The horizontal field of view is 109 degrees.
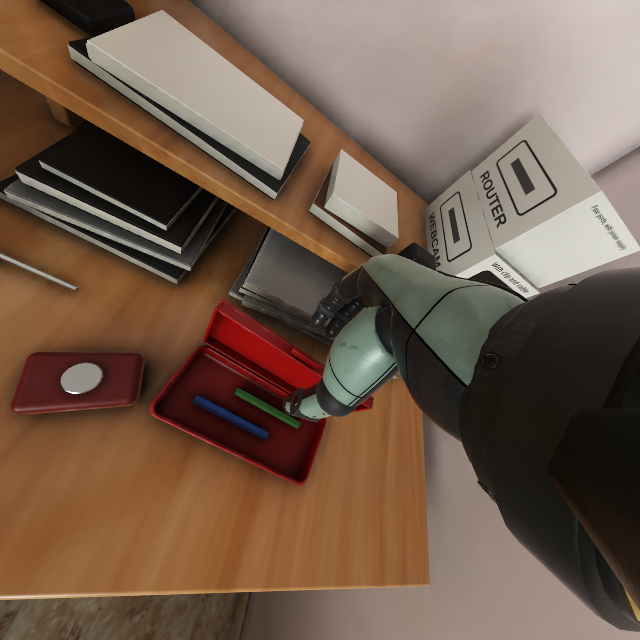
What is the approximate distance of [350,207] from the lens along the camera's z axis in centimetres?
23.1

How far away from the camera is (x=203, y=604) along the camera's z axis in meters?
0.69

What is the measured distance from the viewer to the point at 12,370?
0.583 feet

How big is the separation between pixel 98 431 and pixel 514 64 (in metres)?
0.60

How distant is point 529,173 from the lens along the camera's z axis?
0.26m

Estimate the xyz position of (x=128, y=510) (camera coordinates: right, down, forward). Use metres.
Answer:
(-0.154, 0.154, 0.181)

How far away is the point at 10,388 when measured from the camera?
0.17 m

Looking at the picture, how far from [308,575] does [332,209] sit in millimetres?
372

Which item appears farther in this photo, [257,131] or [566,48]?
[566,48]

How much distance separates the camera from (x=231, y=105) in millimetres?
209

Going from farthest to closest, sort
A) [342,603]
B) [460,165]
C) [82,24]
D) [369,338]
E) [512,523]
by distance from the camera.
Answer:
[342,603]
[460,165]
[82,24]
[369,338]
[512,523]

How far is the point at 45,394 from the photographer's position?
16.5 centimetres

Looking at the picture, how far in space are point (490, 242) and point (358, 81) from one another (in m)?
0.29

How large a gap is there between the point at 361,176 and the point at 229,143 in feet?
0.48

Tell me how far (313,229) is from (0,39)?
9.57 inches

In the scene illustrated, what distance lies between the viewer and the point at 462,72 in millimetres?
294

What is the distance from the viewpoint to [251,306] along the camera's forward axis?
0.28 metres

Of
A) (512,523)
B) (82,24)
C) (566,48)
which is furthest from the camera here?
(566,48)

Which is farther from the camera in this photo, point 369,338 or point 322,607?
point 322,607

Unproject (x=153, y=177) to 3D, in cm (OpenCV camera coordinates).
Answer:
(-17.5, -15.0, 23.6)

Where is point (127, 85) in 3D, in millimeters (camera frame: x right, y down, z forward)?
(-150, -182, 175)

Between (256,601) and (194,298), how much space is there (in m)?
0.94

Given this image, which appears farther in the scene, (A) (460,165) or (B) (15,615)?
(B) (15,615)
